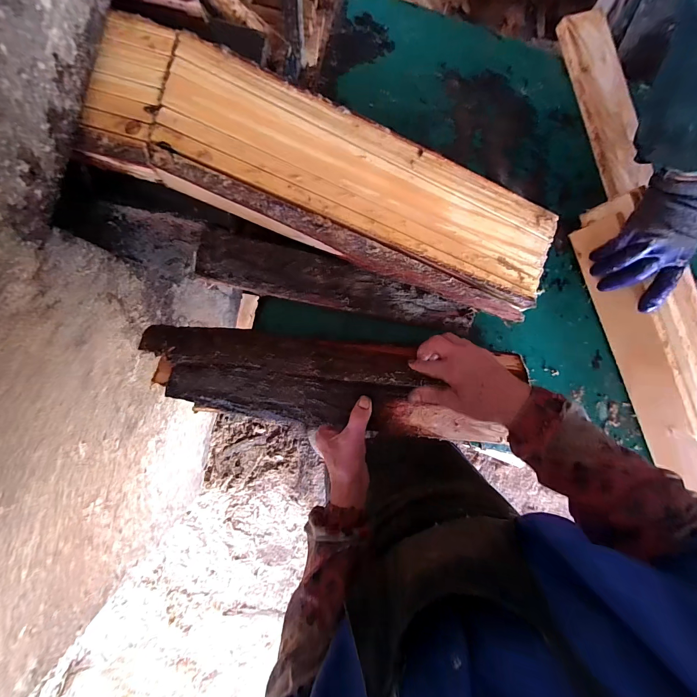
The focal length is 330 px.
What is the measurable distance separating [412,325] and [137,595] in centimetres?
147.9

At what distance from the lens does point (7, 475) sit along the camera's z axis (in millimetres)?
383

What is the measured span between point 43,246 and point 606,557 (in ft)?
2.015

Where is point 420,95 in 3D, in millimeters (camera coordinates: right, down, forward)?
(116, -404, 521)

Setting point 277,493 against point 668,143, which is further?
point 277,493

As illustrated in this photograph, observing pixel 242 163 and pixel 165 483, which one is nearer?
pixel 242 163

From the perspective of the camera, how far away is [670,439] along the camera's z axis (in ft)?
1.665

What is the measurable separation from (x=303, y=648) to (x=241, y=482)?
1020 mm

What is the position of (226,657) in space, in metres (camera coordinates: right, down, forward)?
(-0.466, 1.181, 1.246)

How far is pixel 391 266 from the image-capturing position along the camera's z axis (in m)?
0.451

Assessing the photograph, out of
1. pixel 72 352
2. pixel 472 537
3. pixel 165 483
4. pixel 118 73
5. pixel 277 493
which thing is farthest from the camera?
pixel 277 493

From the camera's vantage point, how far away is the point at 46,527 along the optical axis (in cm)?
46.2

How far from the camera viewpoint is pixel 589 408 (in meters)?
0.546

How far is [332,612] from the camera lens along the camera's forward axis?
0.357 meters

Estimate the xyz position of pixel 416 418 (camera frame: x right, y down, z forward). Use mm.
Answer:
(95, 97, 452)

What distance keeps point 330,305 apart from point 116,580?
74.9 centimetres

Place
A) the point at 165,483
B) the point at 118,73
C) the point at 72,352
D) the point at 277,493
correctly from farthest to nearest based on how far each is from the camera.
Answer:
the point at 277,493
the point at 165,483
the point at 72,352
the point at 118,73

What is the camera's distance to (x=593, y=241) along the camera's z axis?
1.669ft

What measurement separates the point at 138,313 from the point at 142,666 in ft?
4.678

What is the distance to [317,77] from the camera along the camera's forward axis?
1.682ft

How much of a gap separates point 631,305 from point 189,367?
645mm

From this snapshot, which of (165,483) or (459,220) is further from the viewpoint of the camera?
(165,483)

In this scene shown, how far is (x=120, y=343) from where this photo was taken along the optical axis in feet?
1.770
